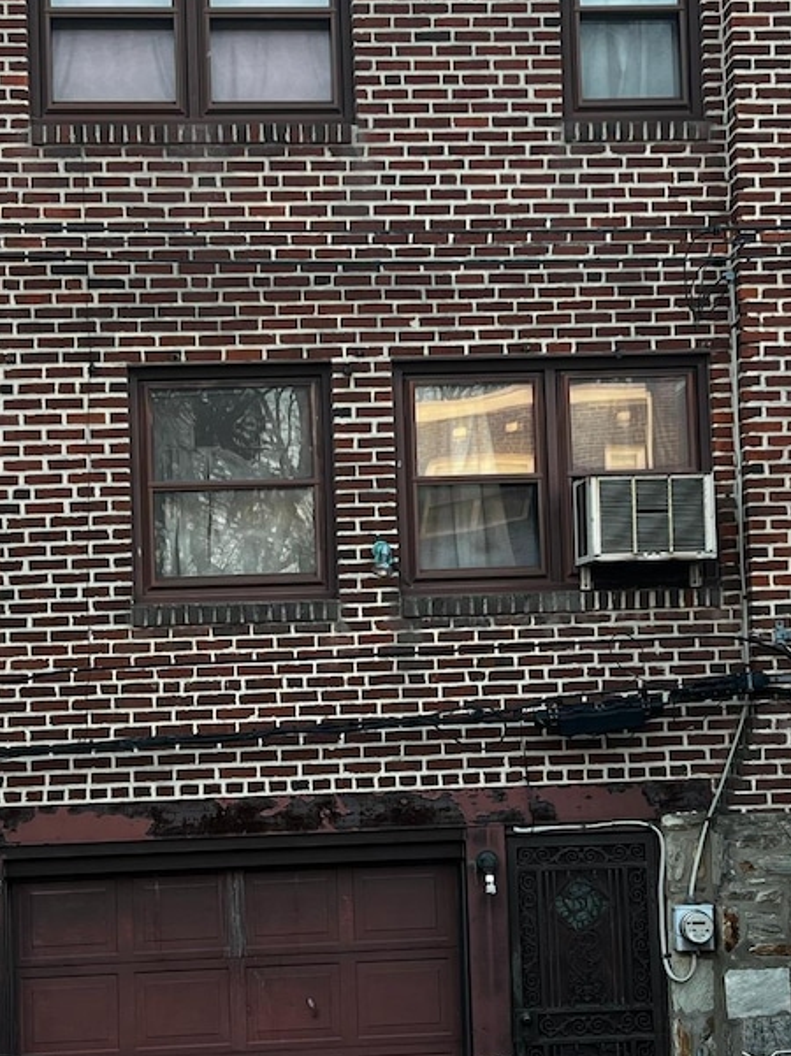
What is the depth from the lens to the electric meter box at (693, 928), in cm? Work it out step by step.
Edges: (693, 903), (693, 954)
True size parallel to the image plane ≈ 29.6 cm
Apparent size = 954 - 903 = 51 px
Focal length ≈ 1880 px
Distance = focal length · true size / apparent size = 1880 · 29.6 / 51 = 1091.1 cm
